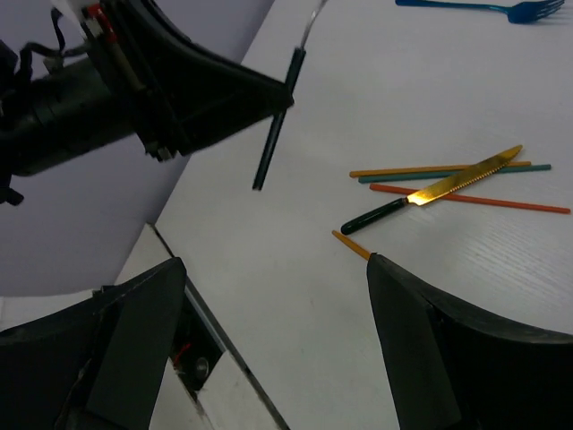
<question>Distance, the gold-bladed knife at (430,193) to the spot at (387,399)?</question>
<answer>Roughly 20.5 cm in a straight line.</answer>
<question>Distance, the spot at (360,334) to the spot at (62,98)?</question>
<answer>Roughly 33.1 cm in a straight line.</answer>
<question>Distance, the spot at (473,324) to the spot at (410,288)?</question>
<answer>Roughly 2.8 cm in a straight line.</answer>
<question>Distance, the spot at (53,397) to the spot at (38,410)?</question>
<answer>Roughly 0.3 cm in a straight line.</answer>
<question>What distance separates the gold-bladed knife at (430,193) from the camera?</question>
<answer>It's 35.6 cm away.</answer>
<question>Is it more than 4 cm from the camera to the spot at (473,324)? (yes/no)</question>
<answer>Yes</answer>
